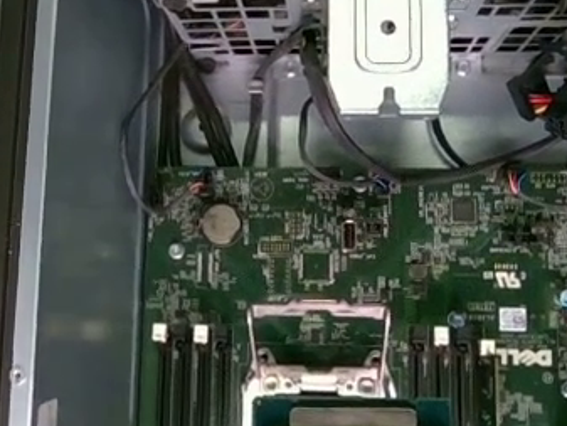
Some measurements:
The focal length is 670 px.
Prompt: I want to know how far the spot at 510,197 is from the spot at 409,251. [inches] Leave out the unit.
Response: 2.3

Prompt: what depth is the spot at 465,90 at
[inches] Leave out the unit.
Response: 13.5

Prompt: Could you work out the distance between the spot at 227,342 and the spot at 465,90? [inches] Leave out the unit.
Response: 7.0

